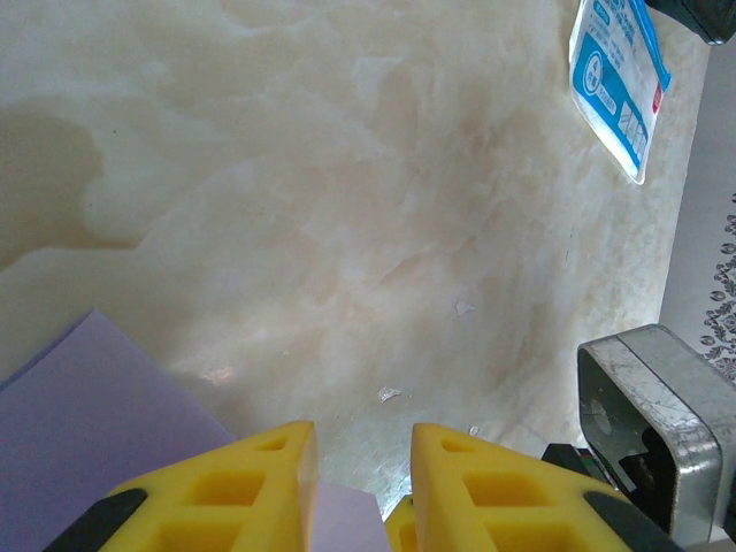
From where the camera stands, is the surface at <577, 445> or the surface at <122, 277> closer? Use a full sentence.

Of the surface at <577, 445> and the surface at <122, 277>, nearest the camera position is the surface at <122, 277>.

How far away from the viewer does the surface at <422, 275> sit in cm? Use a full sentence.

Measured from the camera, the surface at <422, 275> is 16.7 cm away.

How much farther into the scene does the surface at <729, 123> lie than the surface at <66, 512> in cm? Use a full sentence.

The camera's distance to the surface at <729, 123> is greater than its distance to the surface at <66, 512> by 40.4 cm.

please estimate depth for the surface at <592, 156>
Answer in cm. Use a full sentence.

From the viewpoint of this photo, the surface at <592, 156> is 26.9 cm away.

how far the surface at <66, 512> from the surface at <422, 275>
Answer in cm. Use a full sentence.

The straight-line distance between the surface at <66, 512> and the surface at <422, 275> is 12.3 cm.

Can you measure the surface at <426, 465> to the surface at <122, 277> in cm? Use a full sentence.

The vector from the surface at <426, 465> to the surface at <122, 277> has a length of 7.0 cm.

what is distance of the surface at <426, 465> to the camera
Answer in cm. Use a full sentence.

In this image, the depth of the surface at <426, 465> is roughly 7.7 cm.

